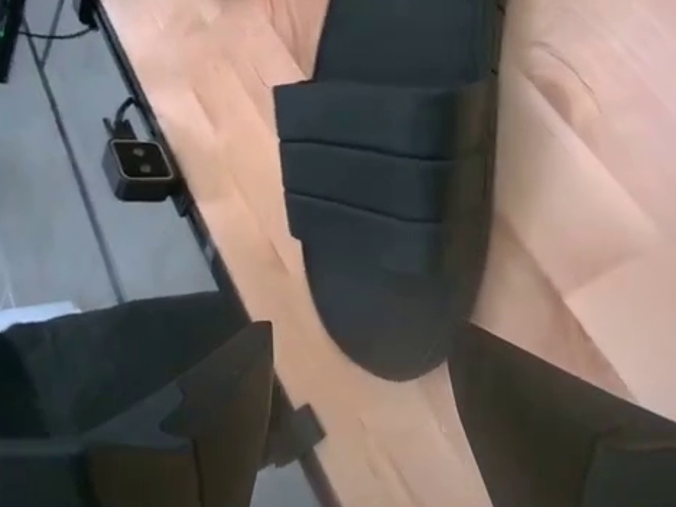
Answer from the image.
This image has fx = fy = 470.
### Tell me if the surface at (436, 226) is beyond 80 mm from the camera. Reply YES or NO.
YES

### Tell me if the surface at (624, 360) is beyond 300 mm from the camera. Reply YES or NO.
NO

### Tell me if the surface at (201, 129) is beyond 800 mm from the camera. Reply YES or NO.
NO

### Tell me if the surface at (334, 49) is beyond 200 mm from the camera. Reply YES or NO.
YES

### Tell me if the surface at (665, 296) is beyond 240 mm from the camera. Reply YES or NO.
NO

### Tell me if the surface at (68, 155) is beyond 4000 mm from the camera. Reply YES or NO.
NO

